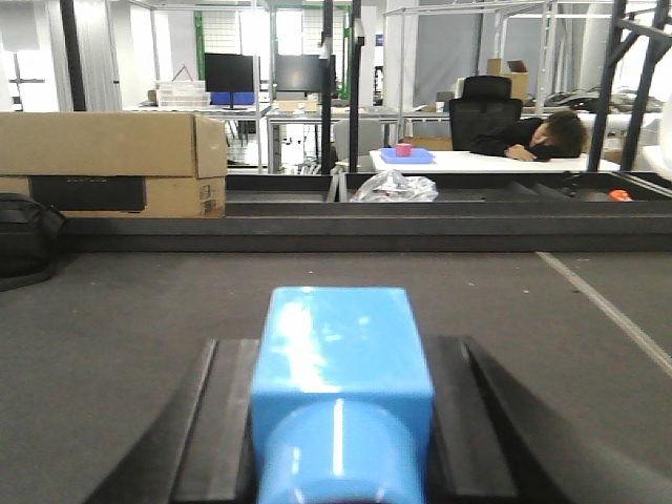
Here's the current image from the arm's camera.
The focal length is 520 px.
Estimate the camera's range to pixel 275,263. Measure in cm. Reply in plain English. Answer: Relative to the camera, pixel 275,263 sits at a depth of 104.2 centimetres.
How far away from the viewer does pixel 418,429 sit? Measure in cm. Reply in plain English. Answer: Seen from the camera, pixel 418,429 lies at a depth of 7.9 centimetres.
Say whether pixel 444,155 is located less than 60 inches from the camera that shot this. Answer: Nope.
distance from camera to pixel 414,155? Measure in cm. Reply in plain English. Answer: Relative to the camera, pixel 414,155 sits at a depth of 242.6 centimetres.
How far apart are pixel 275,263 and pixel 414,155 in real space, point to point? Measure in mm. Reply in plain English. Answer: Going straight from pixel 275,263 to pixel 414,155 covers 1530 millimetres.
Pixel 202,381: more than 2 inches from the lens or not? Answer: Yep.
